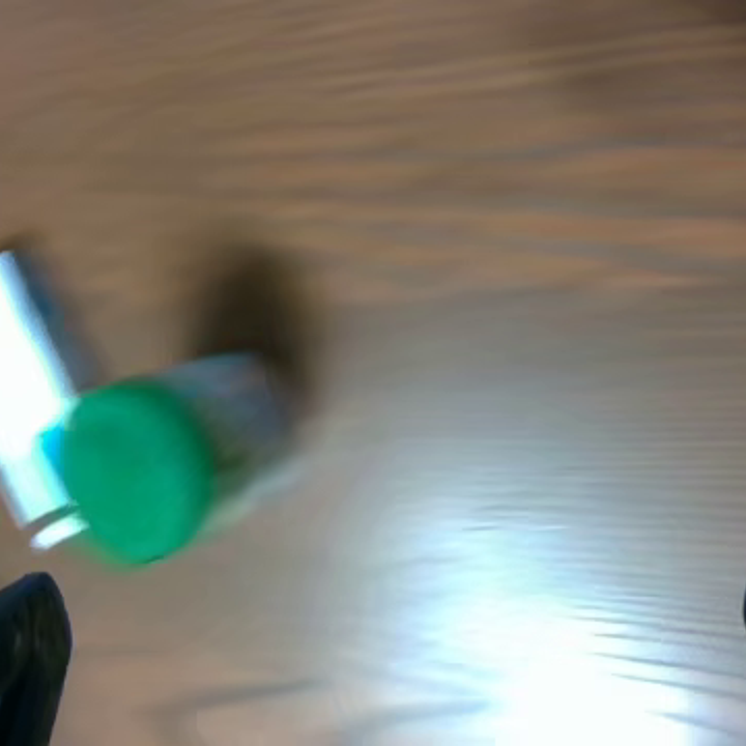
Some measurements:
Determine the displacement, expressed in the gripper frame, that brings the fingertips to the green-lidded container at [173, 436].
7.5 cm to the left; 4.4 cm down; 12.7 cm forward
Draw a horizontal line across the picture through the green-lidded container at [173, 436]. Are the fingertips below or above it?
Below
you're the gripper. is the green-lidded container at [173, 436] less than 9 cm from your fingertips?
No
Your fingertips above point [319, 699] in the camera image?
Yes
